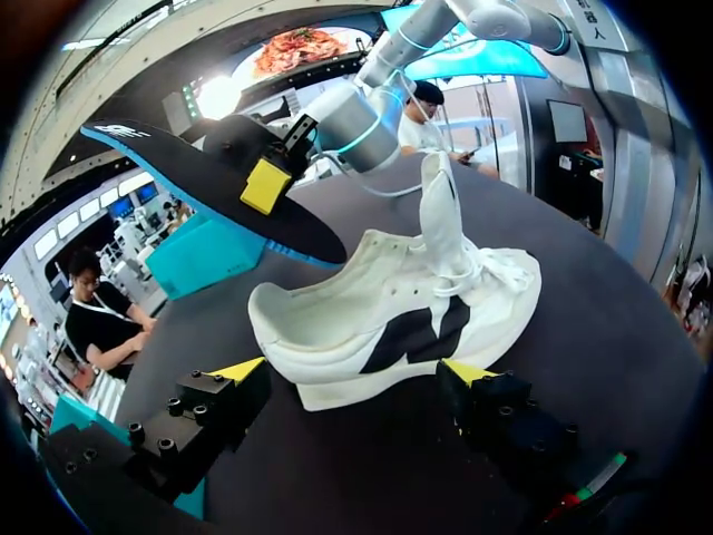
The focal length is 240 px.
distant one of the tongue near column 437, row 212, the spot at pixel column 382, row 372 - The spot at pixel column 382, row 372
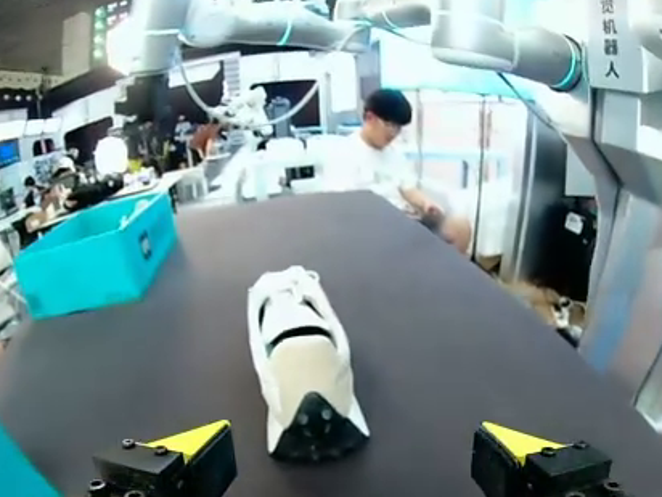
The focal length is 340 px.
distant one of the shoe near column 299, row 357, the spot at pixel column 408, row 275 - The spot at pixel column 408, row 275
